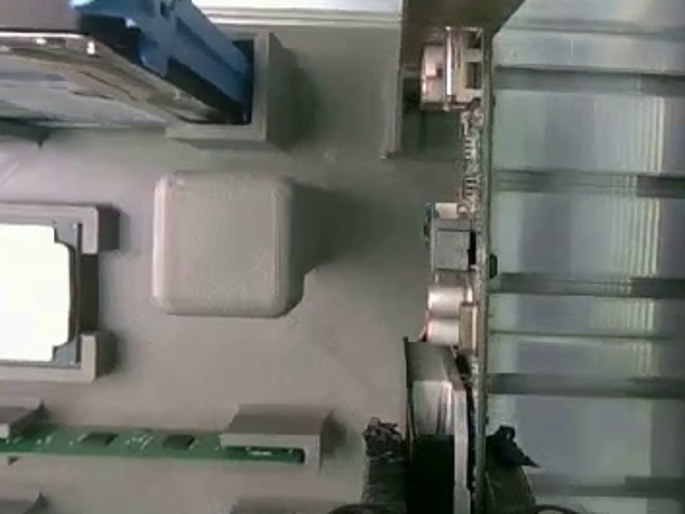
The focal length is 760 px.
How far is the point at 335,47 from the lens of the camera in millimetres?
287

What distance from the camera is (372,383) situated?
0.975ft

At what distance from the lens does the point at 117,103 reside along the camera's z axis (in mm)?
221

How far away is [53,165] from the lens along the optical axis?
297 millimetres

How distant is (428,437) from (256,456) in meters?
0.15

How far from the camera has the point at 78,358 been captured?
11.46 inches

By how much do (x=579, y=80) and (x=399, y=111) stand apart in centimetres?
8.6

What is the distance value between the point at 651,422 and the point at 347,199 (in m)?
0.15

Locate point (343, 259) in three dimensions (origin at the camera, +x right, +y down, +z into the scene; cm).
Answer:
(0.1, 0.1, 29.4)

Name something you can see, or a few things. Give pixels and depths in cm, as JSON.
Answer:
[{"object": "gpu", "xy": [447, 414], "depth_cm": 13.6}, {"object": "grey moulded fixture tray", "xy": [353, 240], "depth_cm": 29.3}]

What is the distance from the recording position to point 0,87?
202 mm

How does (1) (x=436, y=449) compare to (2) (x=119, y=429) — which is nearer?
(1) (x=436, y=449)

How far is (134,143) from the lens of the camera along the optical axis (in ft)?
0.97

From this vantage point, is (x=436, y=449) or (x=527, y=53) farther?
(x=527, y=53)

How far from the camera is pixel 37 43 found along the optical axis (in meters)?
0.15

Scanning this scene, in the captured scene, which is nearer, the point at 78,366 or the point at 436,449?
the point at 436,449

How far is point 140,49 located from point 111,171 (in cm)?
14.1

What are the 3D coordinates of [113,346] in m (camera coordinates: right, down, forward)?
(-0.088, 0.034, 0.302)
